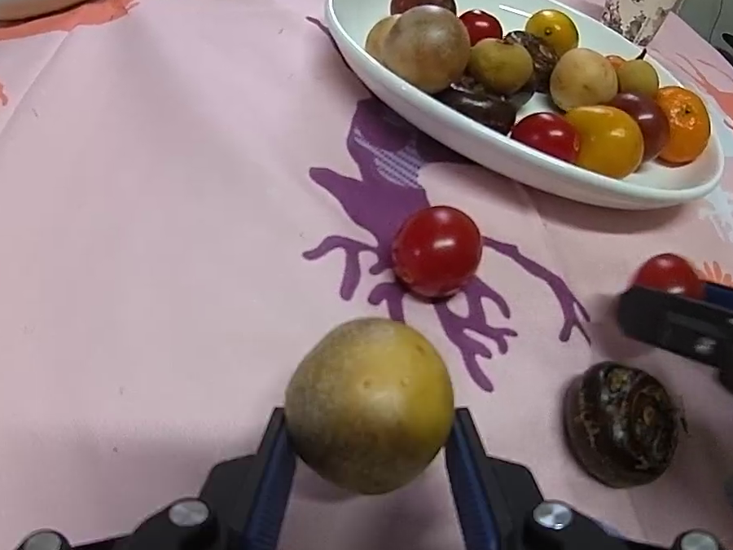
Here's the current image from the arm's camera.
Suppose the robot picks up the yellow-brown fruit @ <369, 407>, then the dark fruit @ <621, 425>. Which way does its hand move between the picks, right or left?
right

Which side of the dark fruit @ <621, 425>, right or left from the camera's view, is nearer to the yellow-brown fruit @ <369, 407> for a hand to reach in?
left

